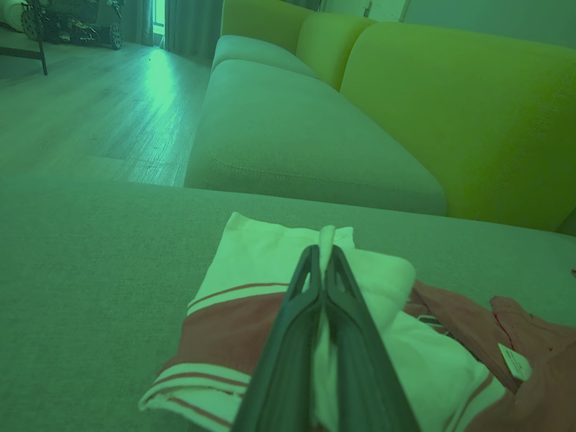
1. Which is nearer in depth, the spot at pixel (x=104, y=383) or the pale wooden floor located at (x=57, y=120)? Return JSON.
{"estimate": "spot at pixel (x=104, y=383)"}
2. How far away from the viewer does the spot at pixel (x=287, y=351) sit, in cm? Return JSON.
{"estimate_cm": 6.5}
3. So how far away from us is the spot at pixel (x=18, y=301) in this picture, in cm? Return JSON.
{"estimate_cm": 20.0}
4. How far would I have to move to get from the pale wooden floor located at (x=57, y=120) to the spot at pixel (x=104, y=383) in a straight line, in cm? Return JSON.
{"estimate_cm": 149.4}
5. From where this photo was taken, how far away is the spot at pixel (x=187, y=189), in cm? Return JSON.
{"estimate_cm": 36.5}
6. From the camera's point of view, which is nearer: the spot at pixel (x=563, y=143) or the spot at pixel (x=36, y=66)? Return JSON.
{"estimate": "spot at pixel (x=563, y=143)"}
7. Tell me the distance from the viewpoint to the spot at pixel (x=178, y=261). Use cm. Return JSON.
{"estimate_cm": 24.9}
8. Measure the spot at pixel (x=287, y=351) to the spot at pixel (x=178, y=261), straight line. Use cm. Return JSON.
{"estimate_cm": 20.4}
